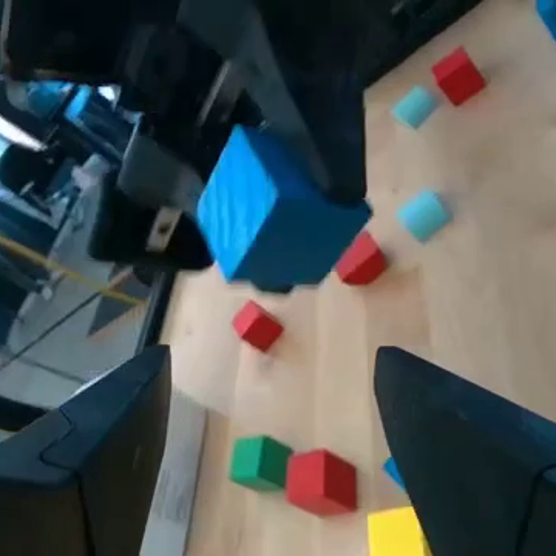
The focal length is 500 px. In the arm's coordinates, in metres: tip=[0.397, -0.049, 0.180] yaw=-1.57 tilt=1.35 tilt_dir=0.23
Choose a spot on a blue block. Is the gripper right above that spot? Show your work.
Blue block: pixel (278, 232)
Spot straight below the gripper: right of the image
Gap right in the image ≈ 0.014 m, ignoring height (the point only appears left of the landing spot because of the viewpoint)
Gap up in the image ≈ 0.027 m
Image right, in the arm's axes = (cos(yaw), sin(yaw)) = (cos(-1.57), sin(-1.57)) = (0.001, -1.000)
Image up, in the arm's axes = (-sin(yaw), cos(yaw)) = (1.000, 0.001)
Move = gap right × image right + gap up × image up = 0.014 × (0.001, -1.000) + 0.027 × (1.000, 0.001) = (0.027, -0.014) m
New position = tip + move = (0.397, -0.049) + (0.027, -0.014) = (0.424, -0.063) m
Length of the move = √(0.027² + (-0.014)²) = 0.030 m
Lined up (within 0.02 m)? 0.030 ≥ 0.02, so no
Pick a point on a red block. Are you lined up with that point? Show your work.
Red block: pixel (322, 487)
Spot straight below the gripper: right of the image
Gap right in the image ≈ -0.105 m
Gap up in the image ≈ 0.077 m
Image right, in the arm's axes = (cos(yaw), sin(yaw)) = (cos(-1.57), sin(-1.57)) = (0.001, -1.000)
Image up, in the arm's axes = (-sin(yaw), cos(yaw)) = (1.000, 0.001)
Move = gap right × image right + gap up × image up = -0.105 × (0.001, -1.000) + 0.077 × (1.000, 0.001) = (0.077, 0.105) m
New position = tip + move = (0.397, -0.049) + (0.077, 0.105) = (0.474, 0.056) m
Length of the move = √(0.077² + 0.105²) = 0.130 m
Lined up (within 0.02 m)? 0.130 ≥ 0.02, so no
